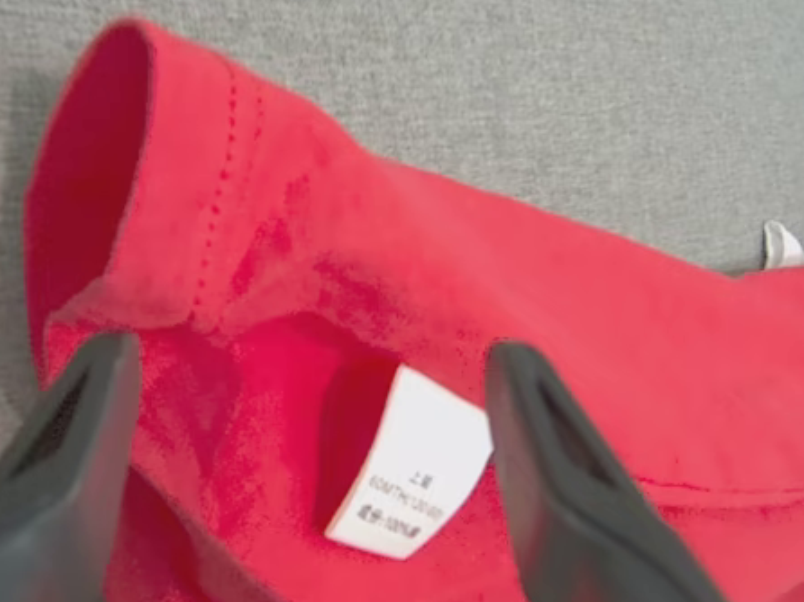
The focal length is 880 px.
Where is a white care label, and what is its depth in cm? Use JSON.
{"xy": [431, 449], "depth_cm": 14.4}
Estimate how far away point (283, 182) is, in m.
0.116
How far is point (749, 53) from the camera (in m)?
0.299
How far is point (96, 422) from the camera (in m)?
0.089
